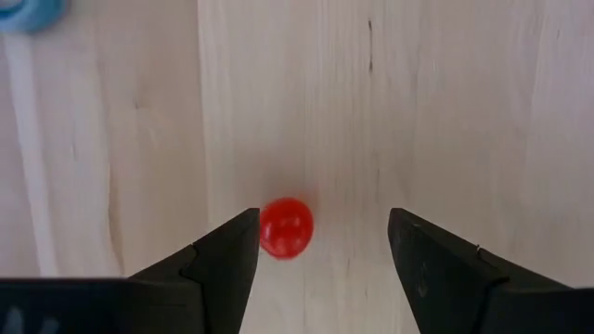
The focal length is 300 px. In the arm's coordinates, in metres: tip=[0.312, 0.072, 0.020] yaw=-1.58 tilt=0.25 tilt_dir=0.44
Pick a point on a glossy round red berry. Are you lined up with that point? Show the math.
Glossy round red berry: pixel (285, 227)
Going straight down, the gripper lands at: (329, 207)
Offset right in the image ≈ -0.017 m
Offset up in the image ≈ -0.004 m
Image right, in the arm's axes = (cos(yaw), sin(yaw)) = (cos(-1.58), sin(-1.58)) = (-0.009, -1.000)
Image up, in the arm's axes = (-sin(yaw), cos(yaw)) = (1.000, -0.009)
Move = offset right × image right + offset up × image up = -0.017 × (-0.009, -1.000) + (-0.004) × (1.000, -0.009) = (-0.004, 0.017) m
Goal = tip + move = (0.312, 0.072) + (-0.004, 0.017) = (0.308, 0.089) m
Length of the move = √((-0.004)² + 0.017²) = 0.017 m
Lined up (within 0.02 m)? 0.017 < 0.02, so yes
